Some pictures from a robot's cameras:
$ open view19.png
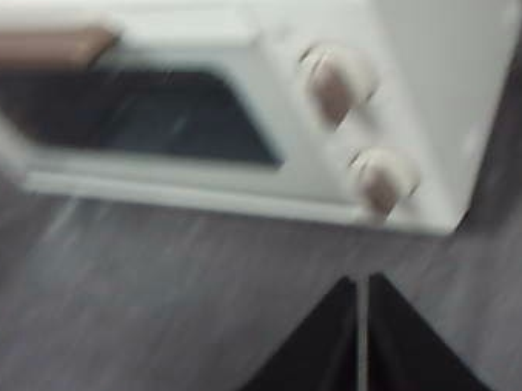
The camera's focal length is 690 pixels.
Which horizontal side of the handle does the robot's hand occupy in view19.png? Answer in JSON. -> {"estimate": "right"}
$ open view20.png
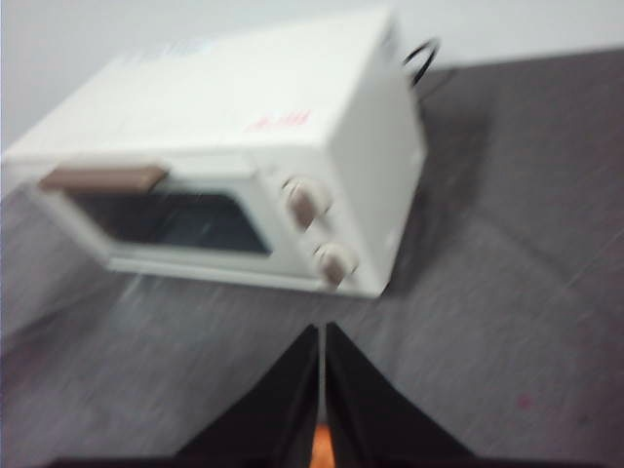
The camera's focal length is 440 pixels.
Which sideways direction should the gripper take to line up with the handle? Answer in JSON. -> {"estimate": "left"}
